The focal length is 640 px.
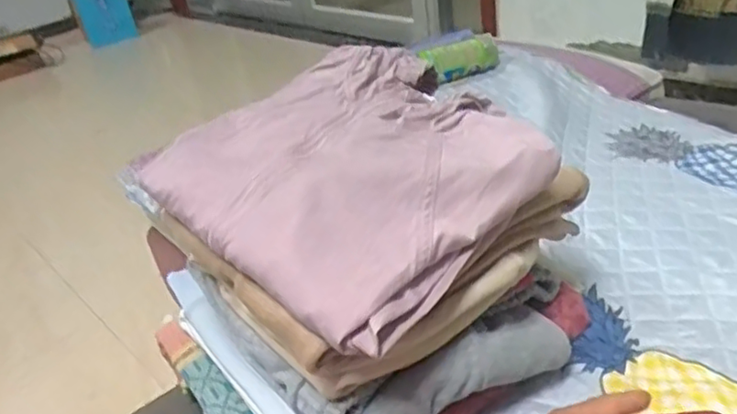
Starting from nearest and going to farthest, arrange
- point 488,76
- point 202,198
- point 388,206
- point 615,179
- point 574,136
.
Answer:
point 388,206, point 202,198, point 615,179, point 574,136, point 488,76

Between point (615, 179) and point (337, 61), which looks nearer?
point (337, 61)

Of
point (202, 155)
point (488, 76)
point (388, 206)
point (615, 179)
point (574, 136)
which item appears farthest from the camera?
point (488, 76)

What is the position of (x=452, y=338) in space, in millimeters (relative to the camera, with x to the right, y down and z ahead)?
(68, 107, 522)

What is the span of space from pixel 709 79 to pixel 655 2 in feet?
1.526

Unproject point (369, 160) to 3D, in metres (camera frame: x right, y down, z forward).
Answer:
(0.001, -0.037, 0.516)

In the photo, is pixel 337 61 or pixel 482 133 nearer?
pixel 482 133

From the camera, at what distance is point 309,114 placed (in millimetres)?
590

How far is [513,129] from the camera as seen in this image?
0.523 meters

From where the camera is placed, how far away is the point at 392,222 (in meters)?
0.477

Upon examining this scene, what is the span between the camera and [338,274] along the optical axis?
453 mm

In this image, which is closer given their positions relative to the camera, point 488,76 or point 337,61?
point 337,61

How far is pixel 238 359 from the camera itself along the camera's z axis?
57.6 cm

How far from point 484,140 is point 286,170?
0.165 m

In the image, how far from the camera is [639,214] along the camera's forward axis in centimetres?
81.7

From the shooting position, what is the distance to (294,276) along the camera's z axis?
1.496 feet

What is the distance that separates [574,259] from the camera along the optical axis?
75.1 cm

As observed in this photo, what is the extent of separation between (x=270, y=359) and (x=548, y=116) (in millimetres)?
749

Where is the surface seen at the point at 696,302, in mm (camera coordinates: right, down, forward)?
(337, 98, 662)

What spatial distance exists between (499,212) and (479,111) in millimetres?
115

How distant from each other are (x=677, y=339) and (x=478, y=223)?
0.280 m

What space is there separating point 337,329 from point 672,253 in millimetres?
485

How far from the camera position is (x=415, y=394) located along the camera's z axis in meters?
0.497
